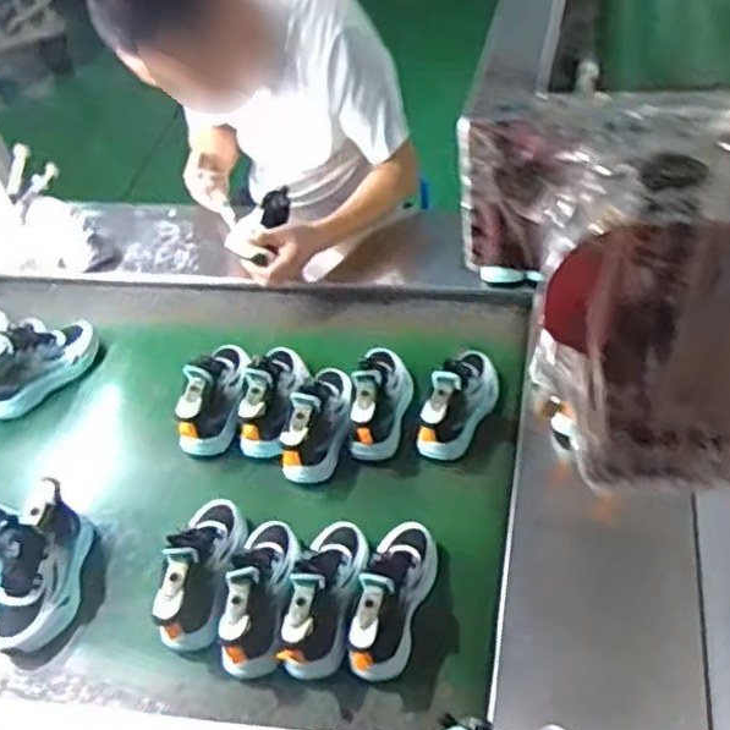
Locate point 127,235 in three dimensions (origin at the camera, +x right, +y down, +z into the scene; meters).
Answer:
(-0.419, -0.226, 1.556)

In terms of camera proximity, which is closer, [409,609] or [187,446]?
[409,609]

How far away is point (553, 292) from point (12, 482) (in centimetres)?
121.6

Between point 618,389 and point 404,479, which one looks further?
point 404,479

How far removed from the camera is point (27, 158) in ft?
5.33

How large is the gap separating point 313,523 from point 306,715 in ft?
0.99

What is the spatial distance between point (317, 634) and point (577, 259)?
636mm

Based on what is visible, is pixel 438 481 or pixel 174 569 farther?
pixel 438 481

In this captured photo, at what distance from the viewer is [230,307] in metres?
1.42

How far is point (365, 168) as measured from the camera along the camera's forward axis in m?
1.55

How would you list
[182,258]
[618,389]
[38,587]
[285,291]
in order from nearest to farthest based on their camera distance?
[618,389], [38,587], [285,291], [182,258]

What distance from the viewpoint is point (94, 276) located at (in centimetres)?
154.6

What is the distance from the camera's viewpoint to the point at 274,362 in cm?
122.8

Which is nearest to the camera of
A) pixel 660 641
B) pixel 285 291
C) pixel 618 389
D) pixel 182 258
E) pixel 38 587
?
pixel 618 389

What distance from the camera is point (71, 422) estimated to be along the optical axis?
55.00 inches

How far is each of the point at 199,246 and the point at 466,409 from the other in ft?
2.25

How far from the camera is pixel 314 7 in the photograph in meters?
1.30

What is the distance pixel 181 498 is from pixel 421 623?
40.6cm

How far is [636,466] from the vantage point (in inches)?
19.29

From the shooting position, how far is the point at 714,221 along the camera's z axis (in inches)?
14.30

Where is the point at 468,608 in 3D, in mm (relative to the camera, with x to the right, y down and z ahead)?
(139, 318, 964)

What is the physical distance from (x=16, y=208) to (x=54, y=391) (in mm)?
447

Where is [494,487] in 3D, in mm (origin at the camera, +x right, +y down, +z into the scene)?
(188, 175, 1060)
